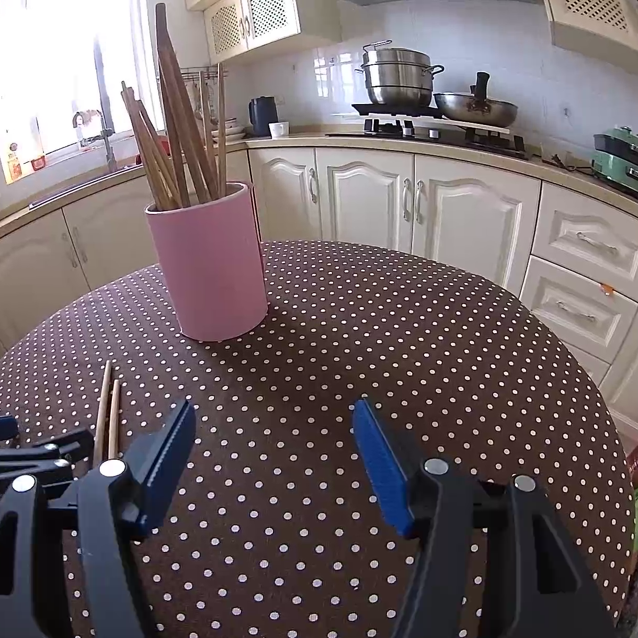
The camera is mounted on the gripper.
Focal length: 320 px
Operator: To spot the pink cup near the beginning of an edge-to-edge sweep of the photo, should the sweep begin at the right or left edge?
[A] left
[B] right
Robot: [A] left
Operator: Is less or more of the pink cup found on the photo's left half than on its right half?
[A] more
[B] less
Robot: [A] more
